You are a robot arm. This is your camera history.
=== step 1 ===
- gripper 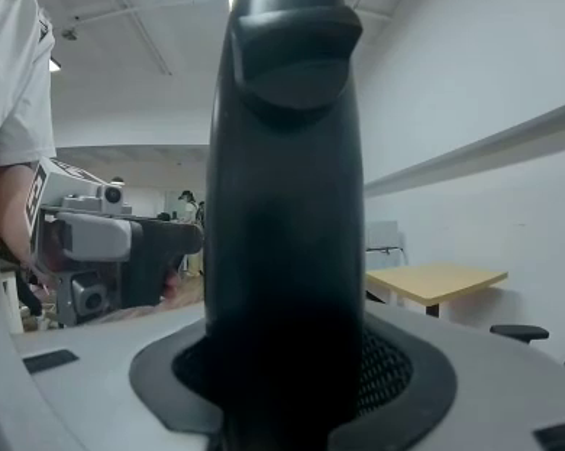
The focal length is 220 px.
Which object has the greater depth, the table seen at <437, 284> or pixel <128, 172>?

pixel <128, 172>

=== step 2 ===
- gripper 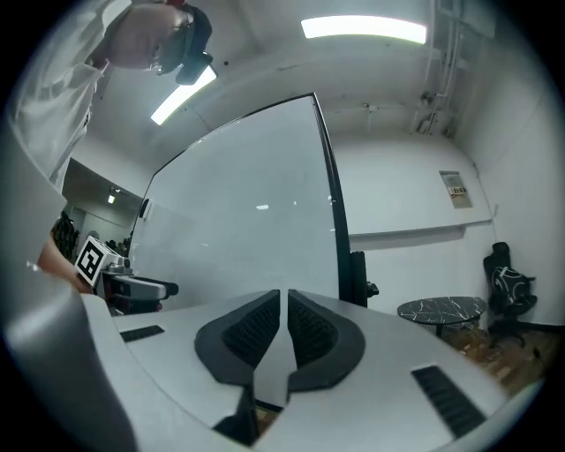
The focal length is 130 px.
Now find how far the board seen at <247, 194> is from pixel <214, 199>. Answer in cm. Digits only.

12

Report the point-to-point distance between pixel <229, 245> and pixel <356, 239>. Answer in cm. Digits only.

145

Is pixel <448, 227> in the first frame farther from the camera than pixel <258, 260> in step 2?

yes

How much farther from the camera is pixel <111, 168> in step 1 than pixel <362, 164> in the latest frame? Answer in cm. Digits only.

303

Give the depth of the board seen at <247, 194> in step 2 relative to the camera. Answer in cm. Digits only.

32

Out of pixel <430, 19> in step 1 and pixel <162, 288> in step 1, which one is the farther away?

pixel <430, 19> in step 1

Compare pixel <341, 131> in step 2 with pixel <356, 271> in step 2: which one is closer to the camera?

pixel <356, 271> in step 2

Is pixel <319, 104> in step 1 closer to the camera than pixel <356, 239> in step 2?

yes

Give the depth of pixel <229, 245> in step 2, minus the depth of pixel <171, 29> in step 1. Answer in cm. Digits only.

-158

